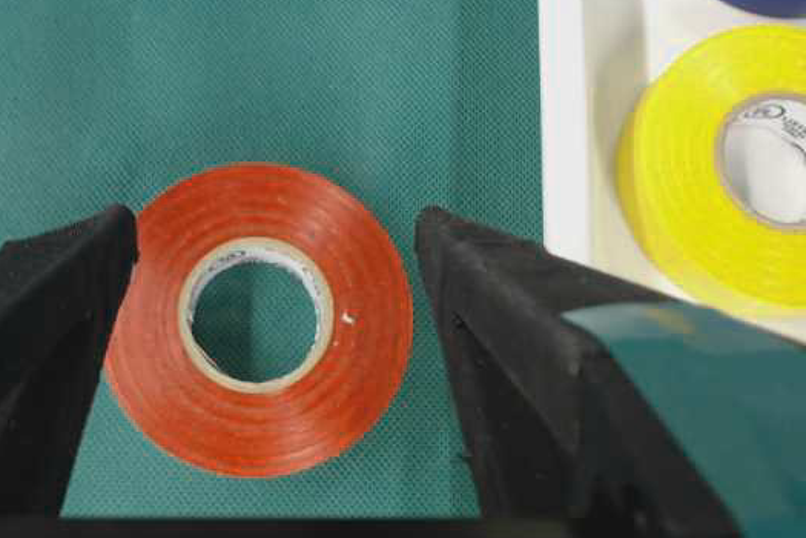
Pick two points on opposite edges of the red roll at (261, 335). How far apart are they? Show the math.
Actual size: about 7.3 cm
Endpoints: (230, 474), (300, 171)
Size in the image = sqrt((300 - 230)^2 + (474 - 171)^2) = 311 px
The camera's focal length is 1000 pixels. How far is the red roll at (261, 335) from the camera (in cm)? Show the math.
Distance = focal length * actual size / size in the image = 1000 * 7.3 / 311 = 23.5 cm
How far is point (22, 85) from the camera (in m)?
0.26
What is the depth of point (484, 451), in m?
0.12
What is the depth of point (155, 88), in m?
0.27
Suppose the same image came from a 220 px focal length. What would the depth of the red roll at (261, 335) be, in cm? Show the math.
Distance = focal length * actual size / size in the image = 220 * 7.3 / 311 = 5.2 cm
